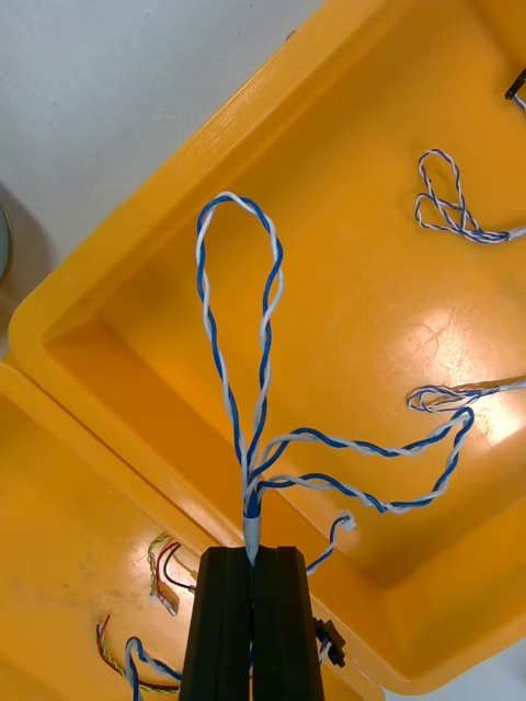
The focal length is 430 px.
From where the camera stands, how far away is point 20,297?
26.3cm

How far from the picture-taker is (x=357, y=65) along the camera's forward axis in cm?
22.7

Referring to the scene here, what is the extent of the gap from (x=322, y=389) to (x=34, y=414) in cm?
16.8

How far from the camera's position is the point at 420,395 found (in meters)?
0.284

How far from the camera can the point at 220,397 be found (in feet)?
0.927

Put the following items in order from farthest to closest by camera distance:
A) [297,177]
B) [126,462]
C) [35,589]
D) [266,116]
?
[35,589], [297,177], [126,462], [266,116]

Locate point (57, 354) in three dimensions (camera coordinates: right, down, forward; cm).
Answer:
(-9.5, 0.2, 21.0)

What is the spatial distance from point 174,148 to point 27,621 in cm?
36.3

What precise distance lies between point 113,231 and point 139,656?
1.095ft

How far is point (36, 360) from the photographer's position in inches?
8.05

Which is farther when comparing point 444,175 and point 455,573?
point 455,573

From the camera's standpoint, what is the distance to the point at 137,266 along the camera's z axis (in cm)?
24.9

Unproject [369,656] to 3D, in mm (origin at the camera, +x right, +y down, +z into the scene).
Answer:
(73, 192, 268)

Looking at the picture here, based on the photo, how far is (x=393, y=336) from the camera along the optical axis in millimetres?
272

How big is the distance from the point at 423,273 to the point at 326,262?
0.060 meters

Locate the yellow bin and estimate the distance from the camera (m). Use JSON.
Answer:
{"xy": [361, 142], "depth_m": 0.239}

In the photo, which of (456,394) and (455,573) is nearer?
(456,394)

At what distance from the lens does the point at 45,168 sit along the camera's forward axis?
9.50 inches
